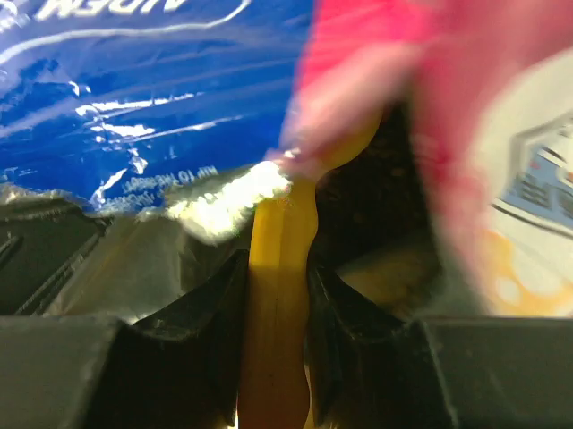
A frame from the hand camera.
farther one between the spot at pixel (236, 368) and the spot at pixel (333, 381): spot at pixel (236, 368)
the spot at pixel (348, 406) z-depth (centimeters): 6.2
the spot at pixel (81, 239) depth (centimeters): 14.2
